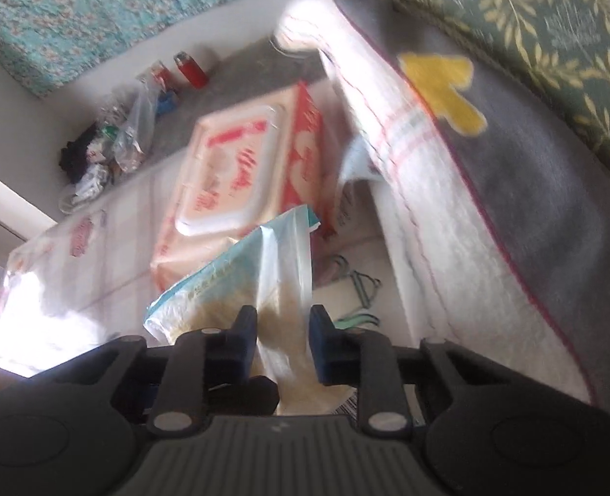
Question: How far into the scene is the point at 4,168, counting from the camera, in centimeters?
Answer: 118.7 cm

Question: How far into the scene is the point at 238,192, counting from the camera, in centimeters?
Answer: 23.1 cm

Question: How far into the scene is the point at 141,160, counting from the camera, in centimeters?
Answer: 138.5 cm

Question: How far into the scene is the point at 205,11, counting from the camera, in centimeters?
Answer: 126.1 cm

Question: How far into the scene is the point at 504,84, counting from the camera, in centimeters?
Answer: 14.9 cm

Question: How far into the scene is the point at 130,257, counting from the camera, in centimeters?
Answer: 34.1 cm

